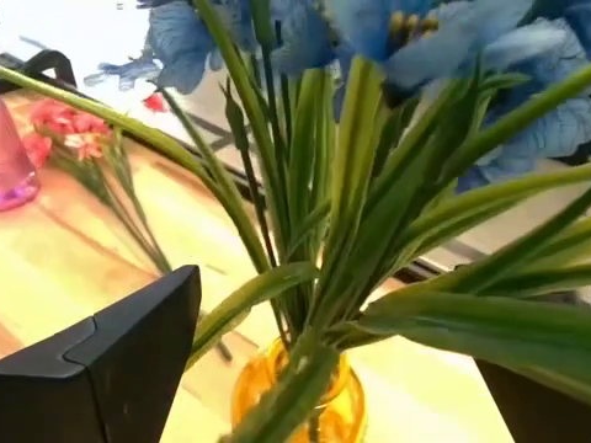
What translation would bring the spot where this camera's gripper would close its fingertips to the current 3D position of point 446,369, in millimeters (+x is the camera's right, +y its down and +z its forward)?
(105, 97, 204)

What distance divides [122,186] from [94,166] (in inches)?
1.86

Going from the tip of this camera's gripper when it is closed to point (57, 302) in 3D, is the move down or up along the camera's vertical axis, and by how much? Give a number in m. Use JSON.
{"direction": "down", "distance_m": 0.046}

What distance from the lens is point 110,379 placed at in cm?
6.5

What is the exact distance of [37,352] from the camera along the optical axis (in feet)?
0.21

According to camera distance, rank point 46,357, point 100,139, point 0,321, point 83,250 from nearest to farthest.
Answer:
point 46,357 → point 0,321 → point 83,250 → point 100,139

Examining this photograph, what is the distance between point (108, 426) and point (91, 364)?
0.01 metres

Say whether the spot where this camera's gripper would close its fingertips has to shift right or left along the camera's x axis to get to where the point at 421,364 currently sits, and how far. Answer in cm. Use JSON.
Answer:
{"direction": "right", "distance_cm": 8.6}

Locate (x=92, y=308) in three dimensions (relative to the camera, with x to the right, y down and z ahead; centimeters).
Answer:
(-16.2, 7.0, 32.7)

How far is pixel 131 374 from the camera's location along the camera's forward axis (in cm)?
7.1

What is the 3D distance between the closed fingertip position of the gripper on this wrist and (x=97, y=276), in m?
0.30

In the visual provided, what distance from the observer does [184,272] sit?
101mm

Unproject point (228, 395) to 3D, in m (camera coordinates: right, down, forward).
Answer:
(-0.047, 0.122, 0.284)

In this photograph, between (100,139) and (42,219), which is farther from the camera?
(100,139)

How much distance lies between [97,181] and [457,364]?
39.7 centimetres

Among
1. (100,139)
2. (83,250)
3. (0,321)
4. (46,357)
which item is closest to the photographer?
(46,357)

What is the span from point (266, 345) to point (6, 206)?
293 mm

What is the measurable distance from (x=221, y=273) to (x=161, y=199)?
0.12 m

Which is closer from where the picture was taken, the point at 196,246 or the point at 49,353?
the point at 49,353

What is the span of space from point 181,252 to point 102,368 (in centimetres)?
32.6

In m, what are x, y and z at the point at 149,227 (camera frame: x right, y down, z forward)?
(-0.143, 0.005, 0.402)

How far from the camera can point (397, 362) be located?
0.32m

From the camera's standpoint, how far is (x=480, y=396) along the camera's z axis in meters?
0.30

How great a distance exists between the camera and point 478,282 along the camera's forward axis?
9.7 cm

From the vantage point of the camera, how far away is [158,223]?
40.6 cm

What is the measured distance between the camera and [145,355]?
0.08 metres

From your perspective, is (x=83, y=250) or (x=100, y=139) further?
(x=100, y=139)
